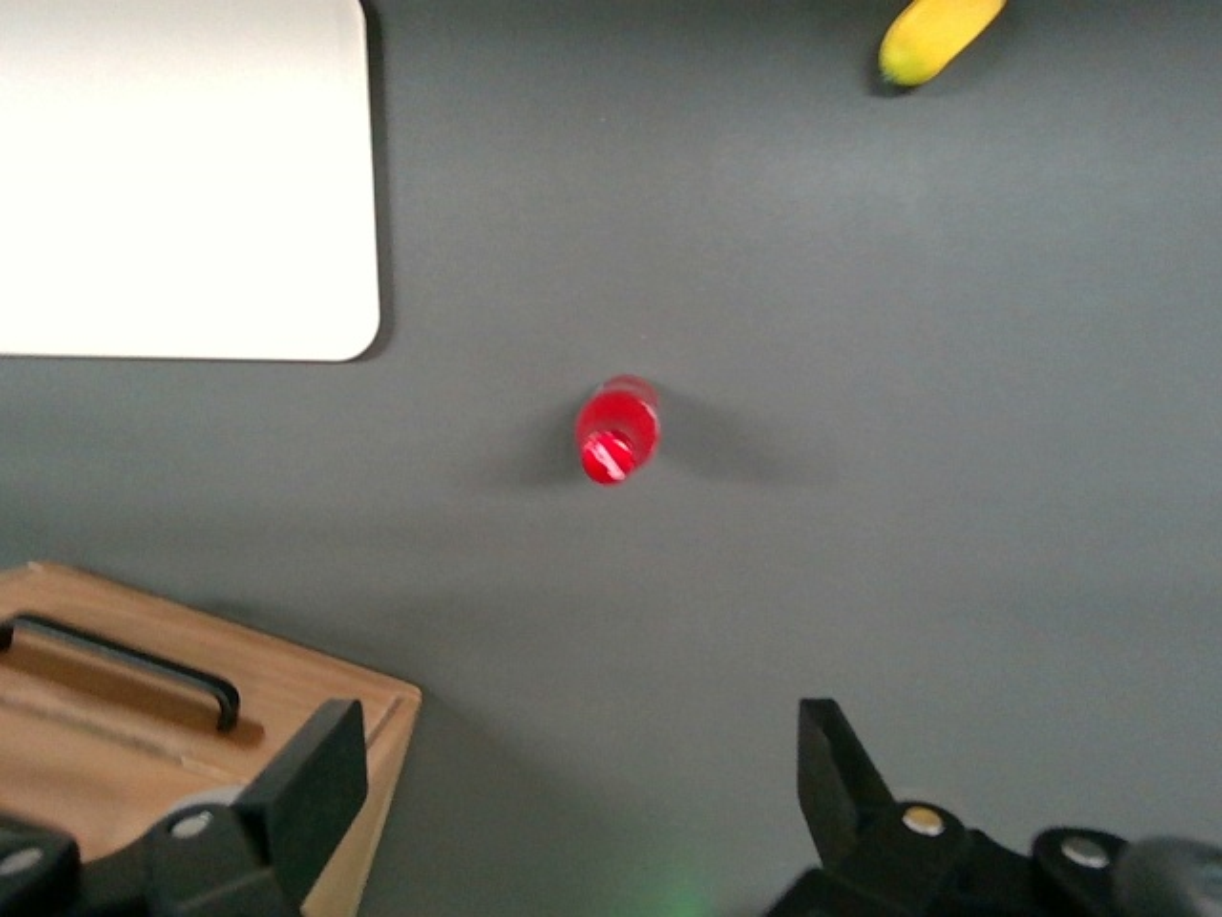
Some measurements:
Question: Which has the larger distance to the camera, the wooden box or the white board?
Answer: white board

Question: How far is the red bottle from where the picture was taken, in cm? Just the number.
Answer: 41.0

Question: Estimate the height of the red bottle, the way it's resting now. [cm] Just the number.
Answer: 16.7

